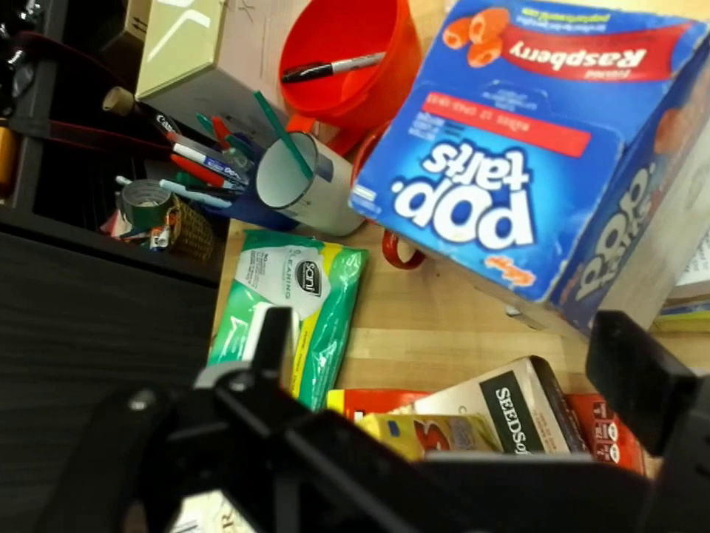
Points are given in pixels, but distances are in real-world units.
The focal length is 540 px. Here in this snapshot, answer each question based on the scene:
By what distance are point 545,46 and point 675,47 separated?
37 mm

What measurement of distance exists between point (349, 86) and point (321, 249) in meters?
0.19

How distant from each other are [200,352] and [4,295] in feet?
1.13

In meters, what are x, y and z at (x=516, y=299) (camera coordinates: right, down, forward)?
(0.052, 0.011, 0.178)

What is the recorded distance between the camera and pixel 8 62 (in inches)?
36.04

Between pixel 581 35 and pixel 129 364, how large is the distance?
838 mm

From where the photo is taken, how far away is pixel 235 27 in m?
0.51

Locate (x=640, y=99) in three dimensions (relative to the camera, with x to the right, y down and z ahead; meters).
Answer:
(0.082, -0.048, 0.159)

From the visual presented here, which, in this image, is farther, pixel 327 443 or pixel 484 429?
pixel 484 429

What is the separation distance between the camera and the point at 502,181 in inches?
6.90

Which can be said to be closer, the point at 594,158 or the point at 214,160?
the point at 594,158

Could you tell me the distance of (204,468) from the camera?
0.366 ft

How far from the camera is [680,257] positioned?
0.24 m

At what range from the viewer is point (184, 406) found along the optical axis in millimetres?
111

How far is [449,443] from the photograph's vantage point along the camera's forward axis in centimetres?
26.4

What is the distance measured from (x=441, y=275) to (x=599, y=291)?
283 mm

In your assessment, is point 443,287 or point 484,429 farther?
point 443,287

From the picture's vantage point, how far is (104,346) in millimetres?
824

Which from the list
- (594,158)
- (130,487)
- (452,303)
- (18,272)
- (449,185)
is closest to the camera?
(130,487)

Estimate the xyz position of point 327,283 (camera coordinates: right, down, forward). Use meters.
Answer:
(-0.026, 0.016, 0.507)

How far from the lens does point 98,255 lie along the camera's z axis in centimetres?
84.3

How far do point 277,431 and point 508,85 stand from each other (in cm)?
14.2

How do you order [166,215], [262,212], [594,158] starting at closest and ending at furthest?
[594,158]
[262,212]
[166,215]
